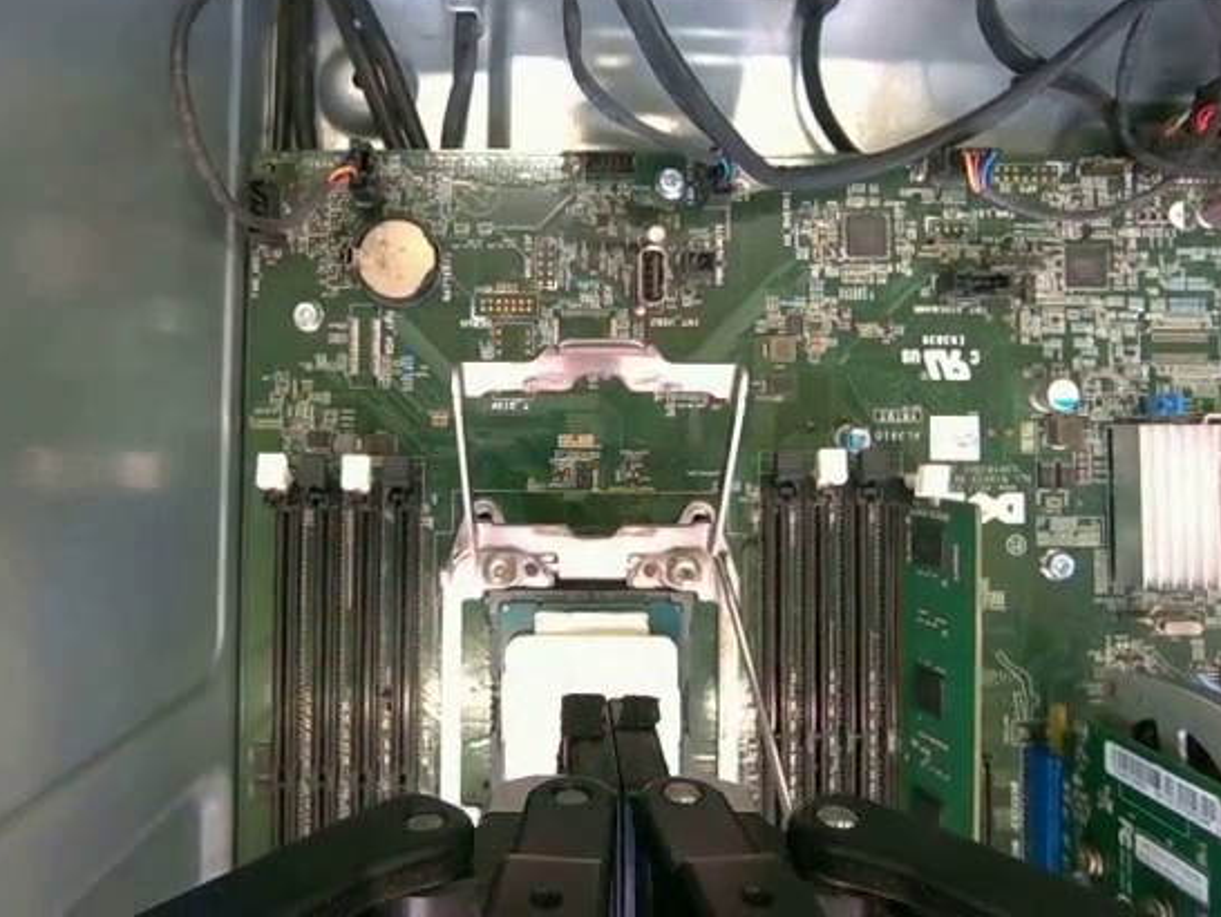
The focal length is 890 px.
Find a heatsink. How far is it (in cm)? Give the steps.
Pixel: (1199, 499)
Endpoints: (1196, 423), (1196, 589)
Size in pixels = 589 − 423 = 166 px
Physical size ≈ 4.1 cm
Distance = focal length × physical size ÷ size in pixels = 890 × 4.1 ÷ 166 = 22.0 cm
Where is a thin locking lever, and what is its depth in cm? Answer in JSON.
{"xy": [754, 678], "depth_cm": 22.3}
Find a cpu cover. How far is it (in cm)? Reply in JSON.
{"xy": [600, 374], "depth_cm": 22.6}
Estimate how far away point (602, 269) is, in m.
0.232
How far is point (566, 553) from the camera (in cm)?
22.2
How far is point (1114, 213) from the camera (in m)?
0.230
